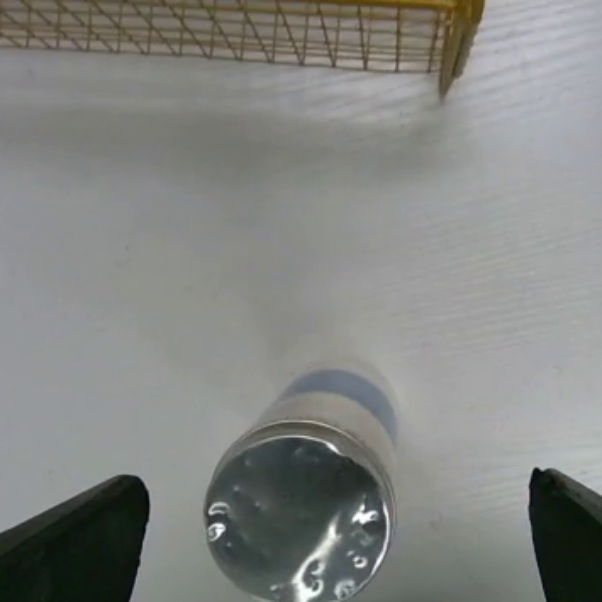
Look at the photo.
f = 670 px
Is the basket at column 343, row 27 within a radius of 20 centimeters around the gripper fingertips?
A) No
B) Yes
A)

